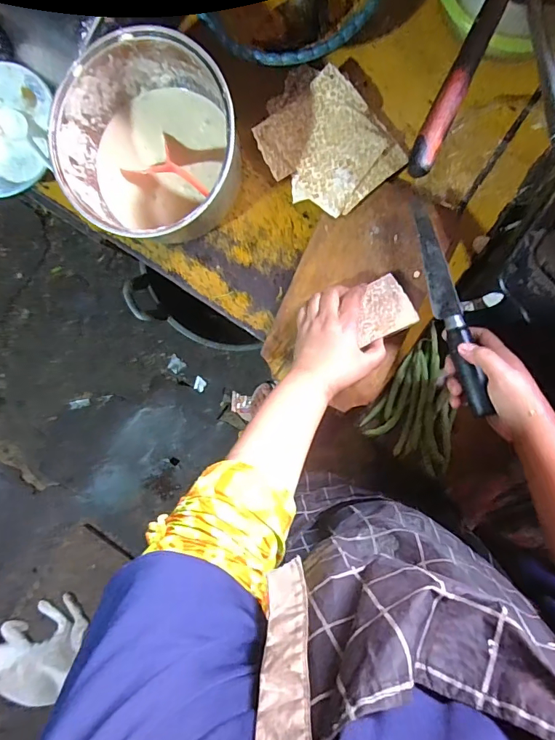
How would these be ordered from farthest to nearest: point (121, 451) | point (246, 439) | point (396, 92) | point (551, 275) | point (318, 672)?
point (121, 451) > point (396, 92) > point (551, 275) > point (246, 439) > point (318, 672)

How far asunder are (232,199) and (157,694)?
1.691 feet

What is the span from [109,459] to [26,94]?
0.939m

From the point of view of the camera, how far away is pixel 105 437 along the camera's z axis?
1.239 m

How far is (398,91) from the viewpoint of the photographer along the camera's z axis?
1.764ft

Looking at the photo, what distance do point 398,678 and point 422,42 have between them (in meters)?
0.646

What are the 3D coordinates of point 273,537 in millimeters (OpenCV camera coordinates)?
(-4, 142, 368)

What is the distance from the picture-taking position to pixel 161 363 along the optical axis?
1.246m

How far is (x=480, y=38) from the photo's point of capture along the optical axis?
36.4cm

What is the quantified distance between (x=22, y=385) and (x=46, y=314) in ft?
0.777

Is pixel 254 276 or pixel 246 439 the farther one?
pixel 254 276

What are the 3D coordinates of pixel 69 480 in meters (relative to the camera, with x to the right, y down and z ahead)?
(-0.596, 0.316, 1.245)

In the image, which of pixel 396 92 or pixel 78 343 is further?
pixel 78 343

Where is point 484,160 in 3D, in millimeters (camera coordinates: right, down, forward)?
(246, -249, 521)

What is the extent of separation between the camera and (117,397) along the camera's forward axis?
127.1 cm

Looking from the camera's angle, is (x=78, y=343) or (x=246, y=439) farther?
(x=78, y=343)

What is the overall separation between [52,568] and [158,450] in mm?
509

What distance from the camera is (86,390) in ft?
4.256

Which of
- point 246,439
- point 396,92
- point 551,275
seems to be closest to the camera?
point 246,439

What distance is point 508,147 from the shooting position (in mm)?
522

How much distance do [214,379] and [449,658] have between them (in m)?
1.054

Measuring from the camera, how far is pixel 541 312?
464mm

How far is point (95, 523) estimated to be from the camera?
1258 millimetres
